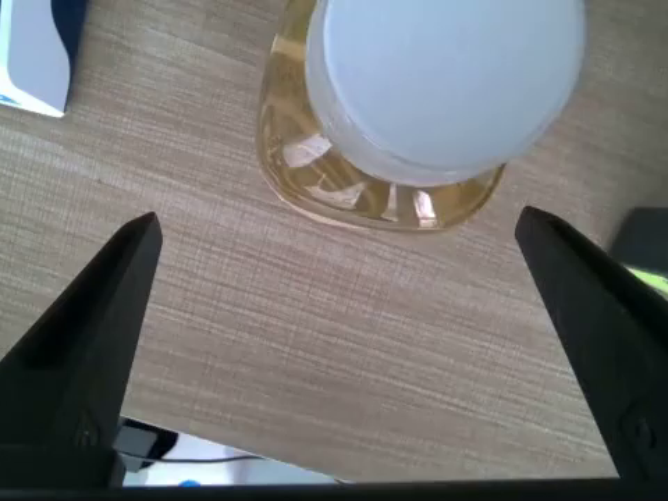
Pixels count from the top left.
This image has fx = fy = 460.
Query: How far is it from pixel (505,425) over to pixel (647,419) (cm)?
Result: 21.2 centimeters.
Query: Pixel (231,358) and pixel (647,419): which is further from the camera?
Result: Pixel (231,358).
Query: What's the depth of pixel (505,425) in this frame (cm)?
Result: 27.7 centimeters.
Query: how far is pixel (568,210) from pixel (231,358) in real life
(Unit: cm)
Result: 20.7 centimeters.
